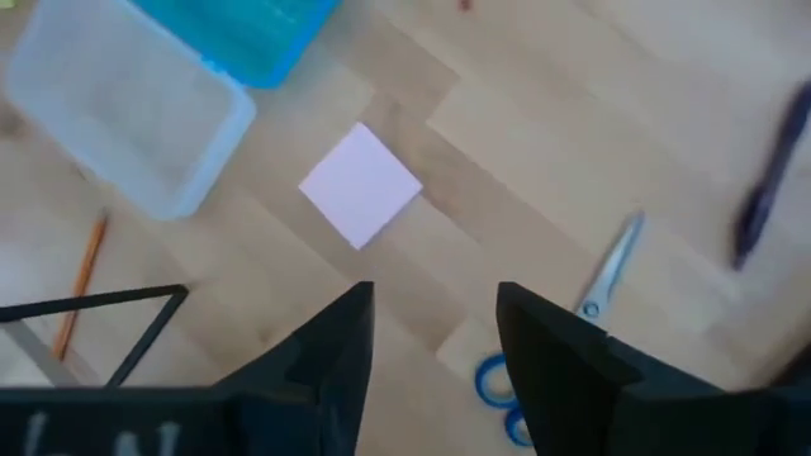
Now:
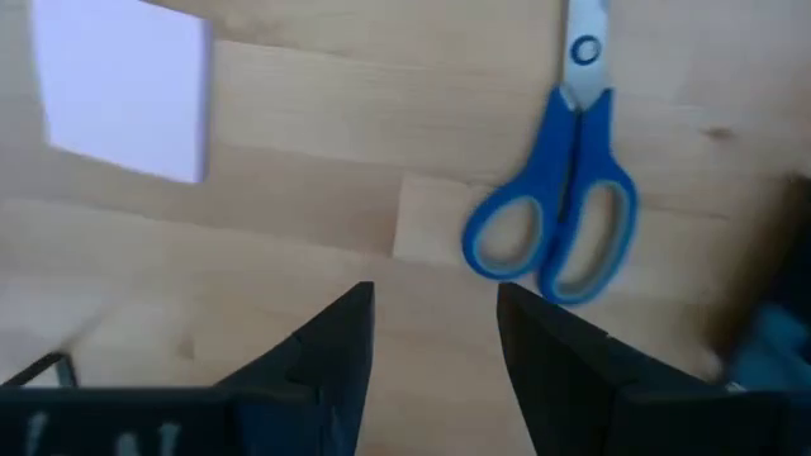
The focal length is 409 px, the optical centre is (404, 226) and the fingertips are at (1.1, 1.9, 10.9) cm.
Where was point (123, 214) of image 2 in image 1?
[300, 239]
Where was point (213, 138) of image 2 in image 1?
[383, 235]
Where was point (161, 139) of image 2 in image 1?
[357, 220]
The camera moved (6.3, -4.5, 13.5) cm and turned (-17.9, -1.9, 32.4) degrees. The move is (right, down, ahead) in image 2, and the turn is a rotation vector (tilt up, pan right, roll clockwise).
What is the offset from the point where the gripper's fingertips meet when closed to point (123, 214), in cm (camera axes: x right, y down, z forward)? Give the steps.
Same point in image 1: (300, 239)
Lens distortion: small
Without the rotation = (300, 239) rotated by (17.9, 1.9, -32.4) degrees = (300, 167)
Parallax in x = 300 - 123 = 177 px
Pixels from centre = 300 - 404 = -104 px
Depth = (focal length * move right - pixels from centre * move ahead) / parallax = (409 * 6.3 - (-104) * 13.5) / 177 = (2576.7 - (-1404)) / 177 = 3980.7 / 177 = 22.5 cm
Right of the camera ~ -15.7 cm
Down from the camera ~ -0.7 cm
Offset = (right, down, depth) - fingertips = (-15.7, -0.7, 22.5) - (1.1, 1.9, 10.9) = (-16.8, -2.6, 11.6) cm
If I closed now, would that point be between the fingertips? no
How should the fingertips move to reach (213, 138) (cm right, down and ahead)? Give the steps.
Same point in image 1: (383, 235)
Lens distortion: small
Without the rotation = (383, 235) rotated by (17.9, 1.9, -32.4) degrees = (367, 118)
Parallax in x = 367 - 213 = 154 px
Pixels from centre = 367 - 404 = -37 px
Depth = (focal length * move right - pixels from centre * move ahead) / parallax = (409 * 6.3 - (-37) * 13.5) / 154 = (2576.7 - (-499.5)) / 154 = 3076.2 / 154 = 20.0 cm
Right of the camera = (x - centre x) * depth / focal length = (213 - 404) * 20.0 / 409 = -9.3 cm
Down from the camera = (y - centre y) * depth / focal length = (138 - 226) * 20.0 / 409 = -4.3 cm
Offset = (right, down, depth) - fingertips = (-9.3, -4.3, 20.0) - (1.1, 1.9, 10.9) = (-10.4, -6.2, 9.1) cm
If I closed now, would that point be between the fingertips? no
